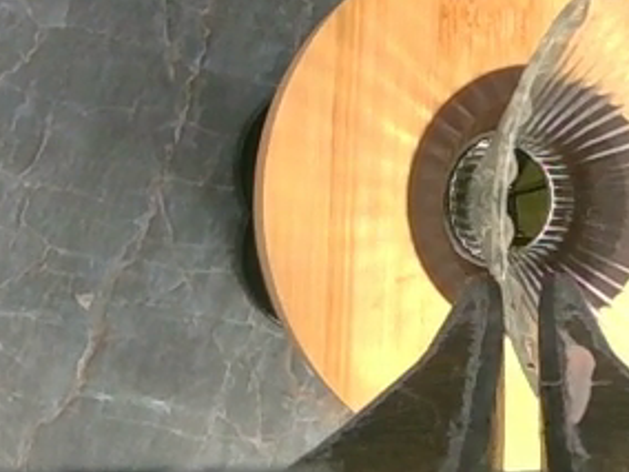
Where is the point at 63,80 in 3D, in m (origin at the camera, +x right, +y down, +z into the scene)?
(-0.066, -0.043, 0.280)

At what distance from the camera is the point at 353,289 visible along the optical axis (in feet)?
0.655

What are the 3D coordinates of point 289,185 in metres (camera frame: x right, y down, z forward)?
(-0.004, -0.010, 0.197)

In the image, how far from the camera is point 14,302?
27.9 cm

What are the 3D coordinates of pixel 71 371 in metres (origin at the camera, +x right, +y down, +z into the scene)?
(-0.063, 0.036, 0.283)

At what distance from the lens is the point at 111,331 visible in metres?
0.285

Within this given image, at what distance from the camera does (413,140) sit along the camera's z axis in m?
0.202

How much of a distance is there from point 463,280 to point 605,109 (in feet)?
0.159

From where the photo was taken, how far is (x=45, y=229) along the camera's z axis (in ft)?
0.919

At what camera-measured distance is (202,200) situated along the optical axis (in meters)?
0.289

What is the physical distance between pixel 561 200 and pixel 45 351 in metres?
0.148

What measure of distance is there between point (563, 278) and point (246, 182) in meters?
0.158

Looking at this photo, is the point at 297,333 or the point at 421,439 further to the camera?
the point at 297,333

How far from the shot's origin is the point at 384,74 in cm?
20.0

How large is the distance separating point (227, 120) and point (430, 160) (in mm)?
101

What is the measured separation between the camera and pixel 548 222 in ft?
0.697

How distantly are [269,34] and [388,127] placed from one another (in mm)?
102

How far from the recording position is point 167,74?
28.5cm

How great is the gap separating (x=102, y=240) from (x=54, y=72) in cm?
4.7
